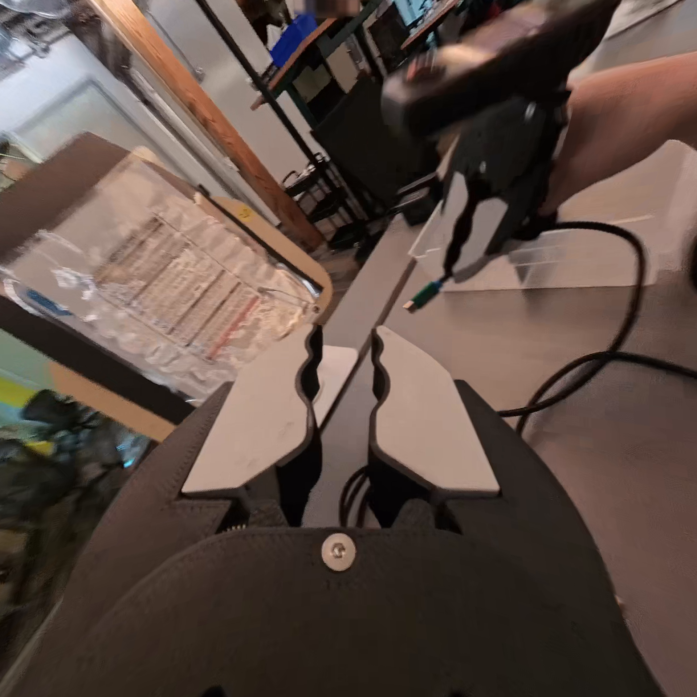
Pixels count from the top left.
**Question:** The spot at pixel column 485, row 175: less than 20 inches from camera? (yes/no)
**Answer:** Yes

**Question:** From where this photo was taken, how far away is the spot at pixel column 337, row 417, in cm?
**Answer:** Around 49.3 centimetres

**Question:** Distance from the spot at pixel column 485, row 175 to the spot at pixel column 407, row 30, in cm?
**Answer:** Around 519.8 centimetres

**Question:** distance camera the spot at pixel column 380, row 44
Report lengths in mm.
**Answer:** Around 3764 millimetres

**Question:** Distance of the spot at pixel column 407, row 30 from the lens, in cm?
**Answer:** Around 365.5 centimetres

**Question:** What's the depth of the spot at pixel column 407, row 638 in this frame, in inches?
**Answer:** Around 1.6 inches

